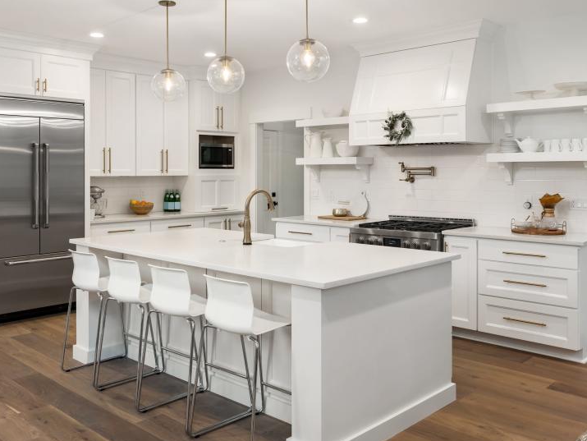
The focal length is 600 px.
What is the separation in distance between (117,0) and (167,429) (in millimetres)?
2998

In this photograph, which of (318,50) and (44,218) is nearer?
(318,50)

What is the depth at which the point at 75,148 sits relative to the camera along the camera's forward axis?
570cm

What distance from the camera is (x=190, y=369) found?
3223 mm

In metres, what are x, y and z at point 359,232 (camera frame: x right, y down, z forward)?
(0.60, 0.11, 5.49)

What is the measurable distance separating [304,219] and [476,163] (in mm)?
1788

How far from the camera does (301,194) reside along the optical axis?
797cm

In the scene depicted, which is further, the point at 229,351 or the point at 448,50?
the point at 448,50

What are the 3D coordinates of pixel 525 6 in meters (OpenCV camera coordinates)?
(1.75, -1.62, 4.63)

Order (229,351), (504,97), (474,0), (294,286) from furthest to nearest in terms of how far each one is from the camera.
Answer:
(504,97), (474,0), (229,351), (294,286)

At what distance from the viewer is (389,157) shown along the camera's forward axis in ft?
19.8

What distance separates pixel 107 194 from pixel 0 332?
2.02 m

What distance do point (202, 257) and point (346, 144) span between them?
2954mm

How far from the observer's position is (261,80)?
7.20m

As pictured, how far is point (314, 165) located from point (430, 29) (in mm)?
1999

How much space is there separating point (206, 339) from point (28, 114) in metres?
2.97

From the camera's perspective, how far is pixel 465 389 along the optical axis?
3.85 m

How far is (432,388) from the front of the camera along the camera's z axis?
11.5 feet

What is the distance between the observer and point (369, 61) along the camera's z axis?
5768mm

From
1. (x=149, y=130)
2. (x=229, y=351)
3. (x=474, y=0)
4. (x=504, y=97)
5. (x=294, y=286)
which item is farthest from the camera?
(x=149, y=130)

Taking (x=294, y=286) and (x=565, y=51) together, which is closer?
(x=294, y=286)

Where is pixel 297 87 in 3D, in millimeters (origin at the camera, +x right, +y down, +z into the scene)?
(45, -1499, 6789)

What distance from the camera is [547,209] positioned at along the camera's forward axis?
16.1 ft
